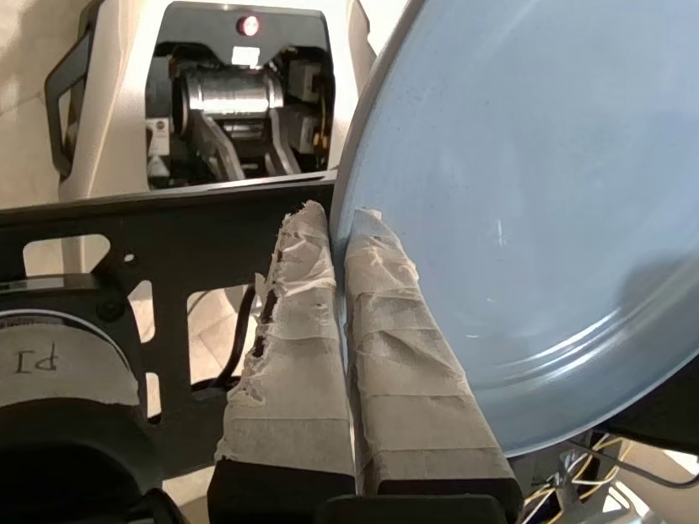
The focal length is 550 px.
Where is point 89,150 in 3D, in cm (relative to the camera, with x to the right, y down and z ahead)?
(-41.2, -17.7, 82.4)

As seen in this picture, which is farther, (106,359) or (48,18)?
(48,18)

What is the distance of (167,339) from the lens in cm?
30.7

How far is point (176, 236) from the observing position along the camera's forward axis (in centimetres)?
28.5

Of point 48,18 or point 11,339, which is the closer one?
point 11,339

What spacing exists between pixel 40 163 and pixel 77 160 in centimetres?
20.6

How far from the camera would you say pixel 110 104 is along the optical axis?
802mm

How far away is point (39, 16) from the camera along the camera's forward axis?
0.87 meters

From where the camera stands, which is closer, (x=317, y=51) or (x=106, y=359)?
(x=106, y=359)

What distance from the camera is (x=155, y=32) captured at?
31.91 inches

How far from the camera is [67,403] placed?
0.19 meters

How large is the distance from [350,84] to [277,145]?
17.0cm

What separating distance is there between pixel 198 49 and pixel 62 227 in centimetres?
73.2

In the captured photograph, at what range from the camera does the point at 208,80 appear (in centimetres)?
91.0

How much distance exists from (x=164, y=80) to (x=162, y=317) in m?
0.70

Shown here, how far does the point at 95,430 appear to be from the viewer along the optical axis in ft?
0.64

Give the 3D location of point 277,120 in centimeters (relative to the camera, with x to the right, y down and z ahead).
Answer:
(-13.2, -25.5, 98.0)
